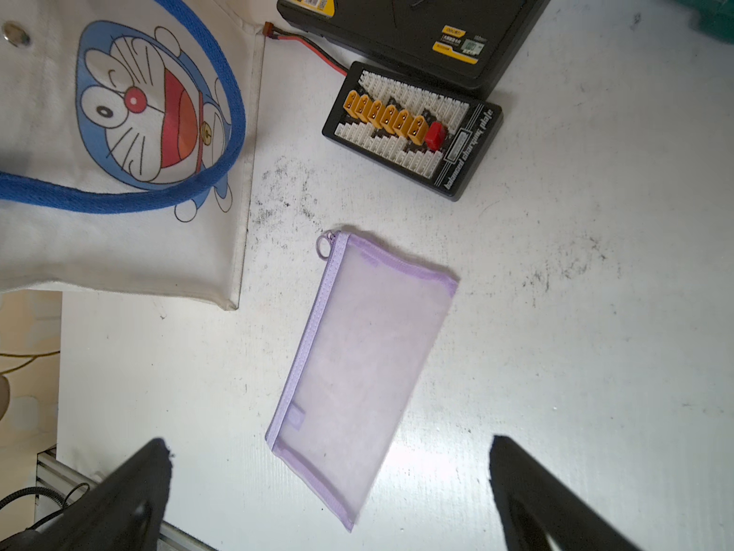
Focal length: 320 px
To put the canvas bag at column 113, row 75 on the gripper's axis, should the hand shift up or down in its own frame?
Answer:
In the gripper's frame, the vertical direction toward the canvas bag at column 113, row 75 is up.
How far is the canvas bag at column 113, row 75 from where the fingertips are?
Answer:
From the fingertips, the distance to the canvas bag at column 113, row 75 comes to 27.2 centimeters.
